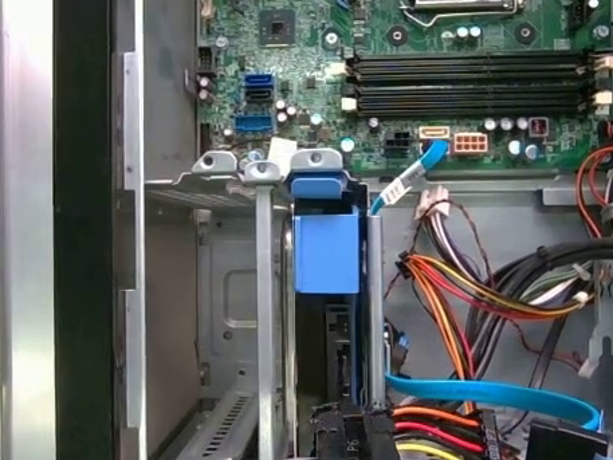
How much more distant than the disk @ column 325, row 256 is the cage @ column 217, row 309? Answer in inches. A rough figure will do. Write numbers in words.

Six inches.

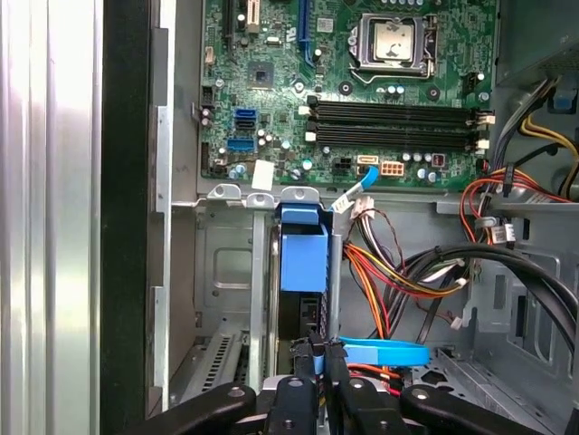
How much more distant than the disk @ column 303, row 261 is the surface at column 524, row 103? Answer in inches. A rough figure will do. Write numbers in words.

Five inches.

